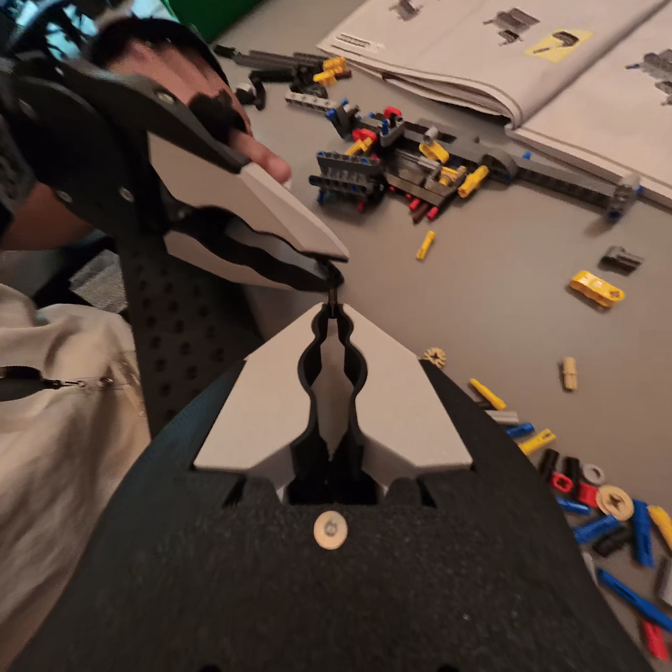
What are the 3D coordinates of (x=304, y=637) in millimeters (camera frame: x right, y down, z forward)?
(-4, 41, 39)

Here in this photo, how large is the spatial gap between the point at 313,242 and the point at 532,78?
19.9cm

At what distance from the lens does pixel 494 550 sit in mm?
47

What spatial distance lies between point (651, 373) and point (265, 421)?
0.18m

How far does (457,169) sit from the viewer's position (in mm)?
196

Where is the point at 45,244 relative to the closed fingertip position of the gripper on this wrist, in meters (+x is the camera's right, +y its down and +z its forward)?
(-0.335, -0.091, 0.174)

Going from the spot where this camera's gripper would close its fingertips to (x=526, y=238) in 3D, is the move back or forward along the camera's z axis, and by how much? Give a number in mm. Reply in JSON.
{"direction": "forward", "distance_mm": 26}

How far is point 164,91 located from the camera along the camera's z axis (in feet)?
0.39

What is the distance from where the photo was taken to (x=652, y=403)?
0.13 meters

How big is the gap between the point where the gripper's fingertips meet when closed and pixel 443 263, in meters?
0.09

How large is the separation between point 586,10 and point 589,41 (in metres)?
0.04

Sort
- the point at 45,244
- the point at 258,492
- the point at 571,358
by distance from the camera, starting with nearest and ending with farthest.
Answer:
the point at 258,492 → the point at 571,358 → the point at 45,244

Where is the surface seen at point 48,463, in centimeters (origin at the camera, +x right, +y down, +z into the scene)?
(-18.7, 8.3, 18.3)

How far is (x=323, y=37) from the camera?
0.32 meters

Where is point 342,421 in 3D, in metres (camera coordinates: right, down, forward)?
(0.004, 0.053, 0.176)

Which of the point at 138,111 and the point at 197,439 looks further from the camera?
the point at 138,111

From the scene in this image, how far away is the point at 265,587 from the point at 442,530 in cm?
3.0

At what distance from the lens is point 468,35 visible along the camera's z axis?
0.24 meters

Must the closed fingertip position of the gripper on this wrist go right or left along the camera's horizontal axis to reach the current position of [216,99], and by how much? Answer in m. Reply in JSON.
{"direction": "left", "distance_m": 0.056}

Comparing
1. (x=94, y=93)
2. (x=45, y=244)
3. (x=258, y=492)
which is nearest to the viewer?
(x=258, y=492)

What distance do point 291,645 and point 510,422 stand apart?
0.466 ft

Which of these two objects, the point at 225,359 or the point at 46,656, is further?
the point at 225,359

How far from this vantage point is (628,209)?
15.9 centimetres

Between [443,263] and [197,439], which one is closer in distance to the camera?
[197,439]

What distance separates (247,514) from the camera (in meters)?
0.05

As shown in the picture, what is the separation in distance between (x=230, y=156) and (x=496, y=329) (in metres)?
0.17

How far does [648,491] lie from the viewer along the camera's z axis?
125mm
